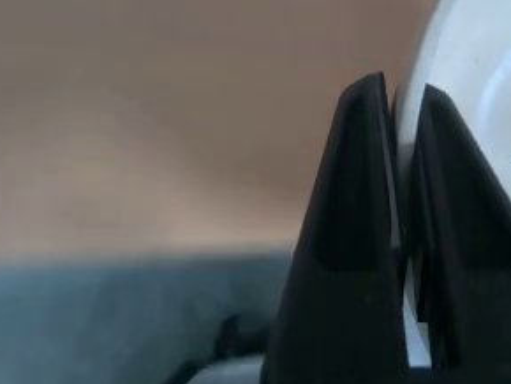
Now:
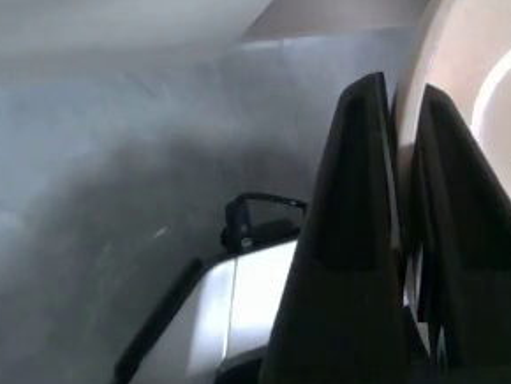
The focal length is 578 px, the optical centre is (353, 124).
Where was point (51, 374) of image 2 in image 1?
out of view
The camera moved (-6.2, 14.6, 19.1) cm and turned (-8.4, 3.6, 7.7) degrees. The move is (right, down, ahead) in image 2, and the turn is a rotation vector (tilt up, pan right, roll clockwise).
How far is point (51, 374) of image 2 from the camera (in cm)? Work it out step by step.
In image 1: out of view, so can't triangulate
Depth ≈ 65.6 cm
